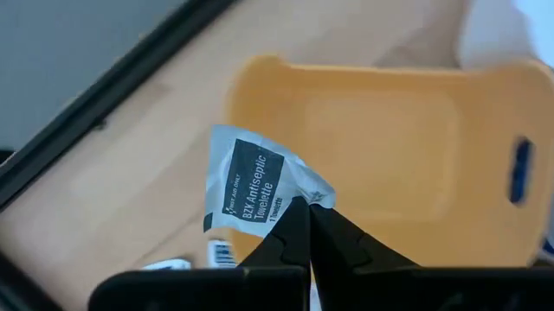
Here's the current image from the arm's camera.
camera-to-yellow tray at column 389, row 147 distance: 240 millimetres
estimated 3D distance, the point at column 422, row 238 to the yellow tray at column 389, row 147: 81 millimetres
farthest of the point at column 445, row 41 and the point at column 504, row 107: The point at column 445, row 41
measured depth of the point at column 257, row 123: 228 millimetres
